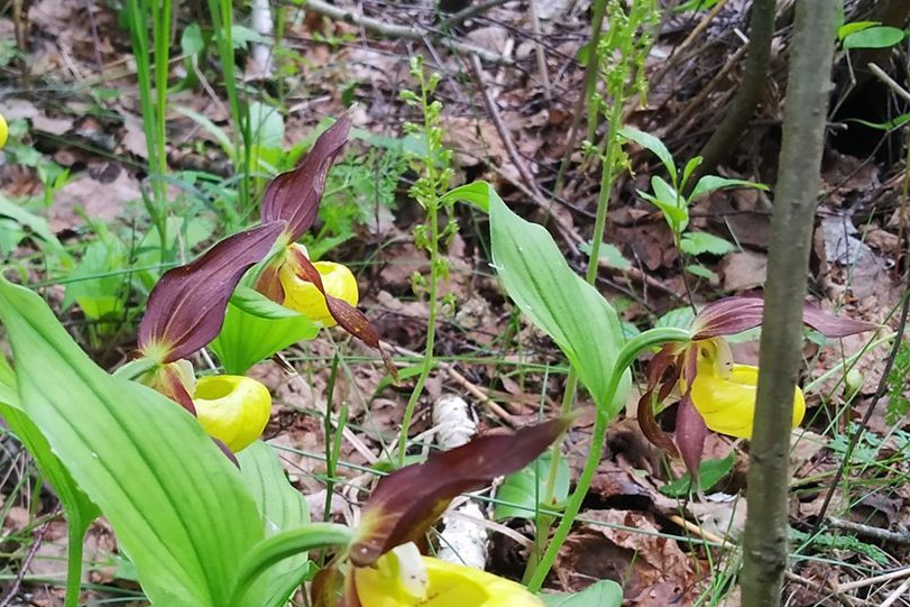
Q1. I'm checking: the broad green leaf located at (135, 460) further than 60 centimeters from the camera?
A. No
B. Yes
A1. A

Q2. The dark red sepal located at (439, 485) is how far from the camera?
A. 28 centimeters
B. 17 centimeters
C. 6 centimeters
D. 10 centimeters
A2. A

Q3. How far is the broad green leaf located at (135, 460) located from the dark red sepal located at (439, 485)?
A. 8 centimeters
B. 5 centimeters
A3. A

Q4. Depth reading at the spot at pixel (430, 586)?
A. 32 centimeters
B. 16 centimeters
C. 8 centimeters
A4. A

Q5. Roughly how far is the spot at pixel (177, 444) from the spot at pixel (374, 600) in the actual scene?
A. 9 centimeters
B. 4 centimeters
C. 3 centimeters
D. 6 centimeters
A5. D

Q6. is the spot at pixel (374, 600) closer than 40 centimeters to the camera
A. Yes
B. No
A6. A

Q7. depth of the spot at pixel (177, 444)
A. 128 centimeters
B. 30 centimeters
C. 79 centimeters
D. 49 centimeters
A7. B

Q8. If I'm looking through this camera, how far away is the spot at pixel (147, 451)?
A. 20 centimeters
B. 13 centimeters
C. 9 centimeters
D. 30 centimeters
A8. D

